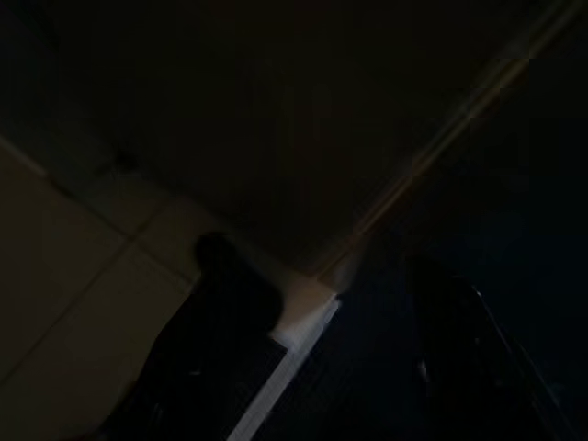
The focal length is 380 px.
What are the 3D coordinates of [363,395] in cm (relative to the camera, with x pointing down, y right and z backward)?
(31.0, 11.7, -65.8)

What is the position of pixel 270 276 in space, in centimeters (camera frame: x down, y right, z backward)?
(10.5, -5.1, -70.9)

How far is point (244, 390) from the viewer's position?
0.65 meters

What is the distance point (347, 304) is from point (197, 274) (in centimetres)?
29.0

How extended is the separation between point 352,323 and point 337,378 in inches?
3.94

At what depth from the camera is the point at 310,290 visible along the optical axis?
2.320 ft

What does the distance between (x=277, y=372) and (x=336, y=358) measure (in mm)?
108

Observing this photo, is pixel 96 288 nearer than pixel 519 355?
No

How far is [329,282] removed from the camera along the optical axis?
0.65 metres

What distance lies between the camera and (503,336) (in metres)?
0.07

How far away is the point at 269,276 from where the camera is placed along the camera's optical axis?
0.71 m

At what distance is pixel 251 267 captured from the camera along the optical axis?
0.70 meters

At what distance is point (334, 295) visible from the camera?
0.71 m

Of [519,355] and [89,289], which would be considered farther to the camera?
[89,289]

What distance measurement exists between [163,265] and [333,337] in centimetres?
34.4

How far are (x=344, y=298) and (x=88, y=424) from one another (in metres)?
0.49

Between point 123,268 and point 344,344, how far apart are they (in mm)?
434

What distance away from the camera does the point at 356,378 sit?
665mm

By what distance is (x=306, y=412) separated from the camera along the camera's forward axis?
0.64 m

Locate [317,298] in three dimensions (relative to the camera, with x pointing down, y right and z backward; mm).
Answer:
(146, 38, -704)
